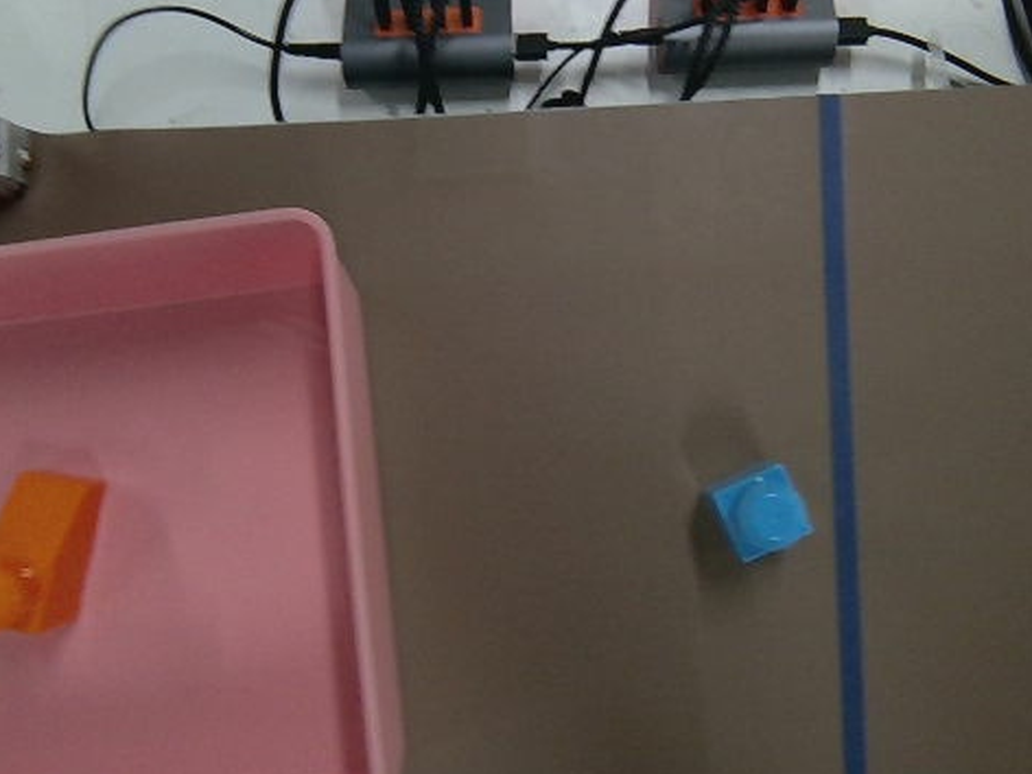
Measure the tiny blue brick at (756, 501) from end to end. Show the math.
True span ≈ 3.4 cm
Edge pixels: (743, 472), (779, 549)
Span in the image = √((779 − 743)² + (549 − 472)²) = 85 px
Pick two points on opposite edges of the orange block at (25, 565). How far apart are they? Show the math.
True span ≈ 6.8 cm
Edge pixels: (12, 627), (45, 473)
Span in the image = √((45 − 12)² + (627 − 473)²) = 157 px
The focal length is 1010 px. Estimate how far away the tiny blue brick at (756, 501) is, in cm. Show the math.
Depth = focal length × true span / span in the image = 1010 × 3.4 / 85 = 40.4 cm
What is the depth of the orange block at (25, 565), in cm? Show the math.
Depth = focal length × true span / span in the image = 1010 × 6.8 / 157 = 43.7 cm
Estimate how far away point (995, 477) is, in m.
0.449
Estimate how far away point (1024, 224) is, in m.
0.458
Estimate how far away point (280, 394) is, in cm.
45.8
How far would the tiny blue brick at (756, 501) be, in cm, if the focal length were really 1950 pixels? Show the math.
Depth = focal length × true span / span in the image = 1950 × 3.4 / 85 = 78.0 cm
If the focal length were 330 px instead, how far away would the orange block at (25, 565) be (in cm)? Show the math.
Depth = focal length × true span / span in the image = 330 × 6.8 / 157 = 14.3 cm
